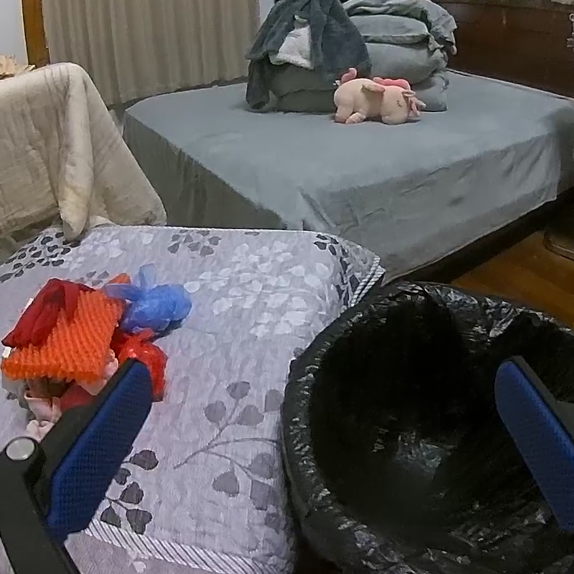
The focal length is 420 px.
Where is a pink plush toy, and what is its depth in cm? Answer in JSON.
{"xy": [388, 101], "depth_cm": 132.6}
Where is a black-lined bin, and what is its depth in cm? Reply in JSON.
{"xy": [411, 487], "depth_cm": 42.3}
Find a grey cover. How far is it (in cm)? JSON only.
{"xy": [188, 549], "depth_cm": 23.2}
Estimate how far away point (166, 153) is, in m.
1.437
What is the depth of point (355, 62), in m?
1.443
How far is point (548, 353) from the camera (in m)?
0.400
